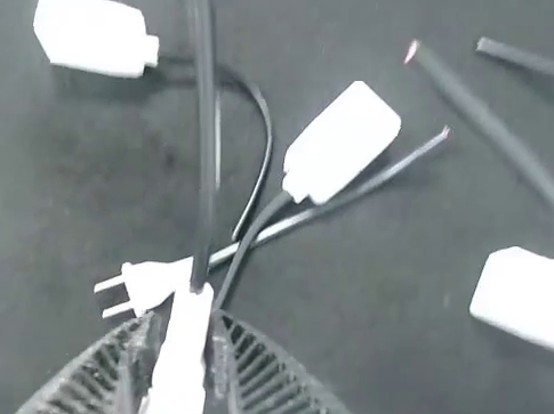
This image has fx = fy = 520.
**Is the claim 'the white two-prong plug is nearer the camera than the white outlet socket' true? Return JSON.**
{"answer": "yes"}

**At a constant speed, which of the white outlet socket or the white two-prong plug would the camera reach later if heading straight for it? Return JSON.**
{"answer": "the white outlet socket"}

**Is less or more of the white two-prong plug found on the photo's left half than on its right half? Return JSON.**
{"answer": "more"}

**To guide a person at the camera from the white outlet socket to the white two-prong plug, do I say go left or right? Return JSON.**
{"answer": "left"}

